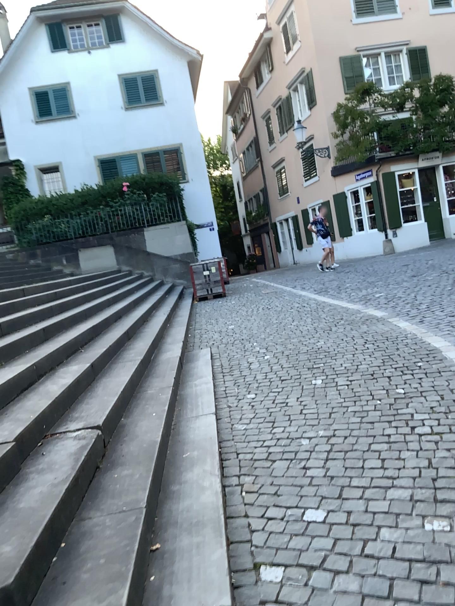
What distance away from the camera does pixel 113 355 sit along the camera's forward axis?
4.94m

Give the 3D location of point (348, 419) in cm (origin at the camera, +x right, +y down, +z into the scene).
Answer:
(82, 82, 338)

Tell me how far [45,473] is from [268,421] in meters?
1.67

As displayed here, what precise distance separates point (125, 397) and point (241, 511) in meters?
1.69

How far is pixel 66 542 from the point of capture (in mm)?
1998

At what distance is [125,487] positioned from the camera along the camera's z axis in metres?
2.40

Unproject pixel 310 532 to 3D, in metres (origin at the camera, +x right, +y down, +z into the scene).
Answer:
(0.36, 1.02, 2.18)

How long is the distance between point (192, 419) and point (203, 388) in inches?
31.0

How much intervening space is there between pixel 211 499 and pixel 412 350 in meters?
2.98

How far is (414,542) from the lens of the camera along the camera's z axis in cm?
201

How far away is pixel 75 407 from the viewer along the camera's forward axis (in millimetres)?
3398

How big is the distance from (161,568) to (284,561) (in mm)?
491

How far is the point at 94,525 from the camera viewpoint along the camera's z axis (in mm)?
2082

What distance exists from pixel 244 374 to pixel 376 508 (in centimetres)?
261

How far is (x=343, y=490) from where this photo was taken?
248cm

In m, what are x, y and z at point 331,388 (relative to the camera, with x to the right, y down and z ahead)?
(0.85, 0.74, 4.06)

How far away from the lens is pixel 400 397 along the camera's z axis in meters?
3.60

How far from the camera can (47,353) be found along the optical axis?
4285 mm
